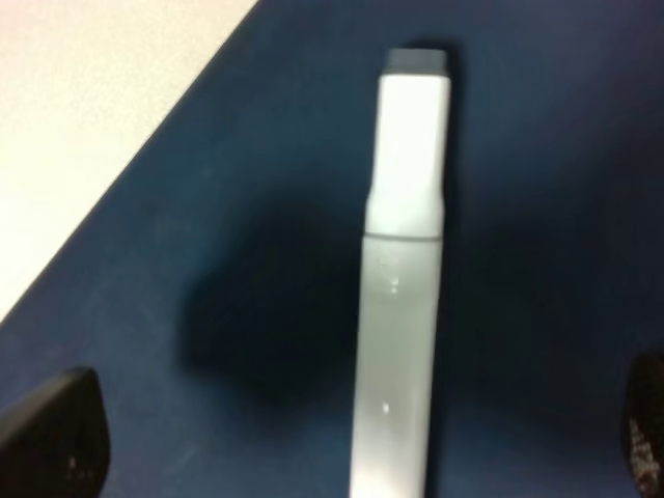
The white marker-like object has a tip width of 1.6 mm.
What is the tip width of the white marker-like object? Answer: Its tip width is 1.6 mm.
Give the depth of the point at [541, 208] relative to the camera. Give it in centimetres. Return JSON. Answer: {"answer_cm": 15.6}
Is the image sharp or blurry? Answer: Somewhat blurry.
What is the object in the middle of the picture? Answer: It looks like a white marker or pen with a dark grey end.
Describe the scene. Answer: A white, marker-like object with a dark grey end lies on a dark blue surface. A pale cream surface fills the upper left corner, and dark gripper fingers show at the lower left and right edges.
